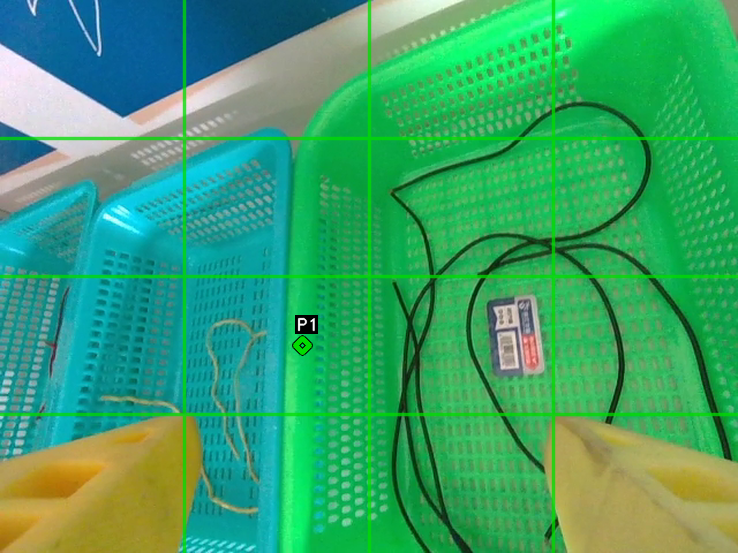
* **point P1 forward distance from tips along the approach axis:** 17.4 cm
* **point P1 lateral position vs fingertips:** left 4.5 cm
